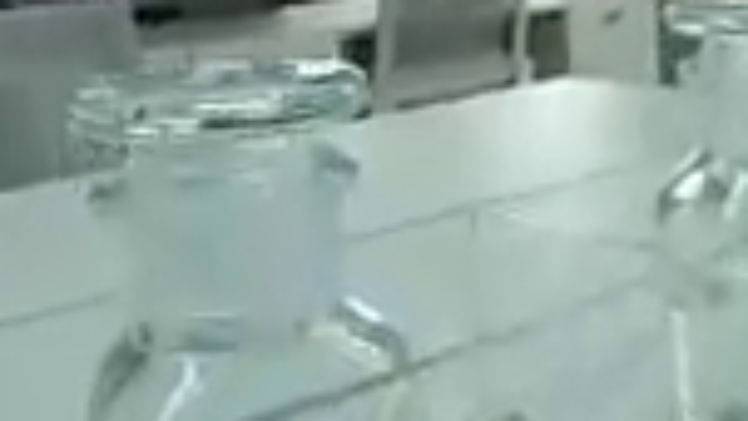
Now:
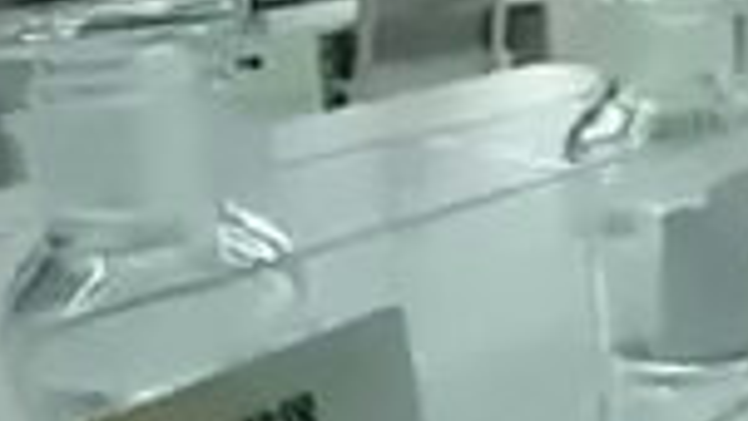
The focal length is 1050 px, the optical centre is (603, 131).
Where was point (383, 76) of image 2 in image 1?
[404, 82]
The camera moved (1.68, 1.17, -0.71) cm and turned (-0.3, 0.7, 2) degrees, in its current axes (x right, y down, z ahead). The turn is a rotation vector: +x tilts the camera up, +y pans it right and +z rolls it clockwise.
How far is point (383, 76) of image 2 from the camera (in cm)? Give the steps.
Match in image 1: (404, 82)
Lens distortion: small
Without the rotation = (404, 82) rotated by (0.3, -0.7, -2) degrees = (389, 84)
Disparity in y = 84 − 76 = 8 px, too small to triangulate
Estimated depth ≈ 260.6 cm
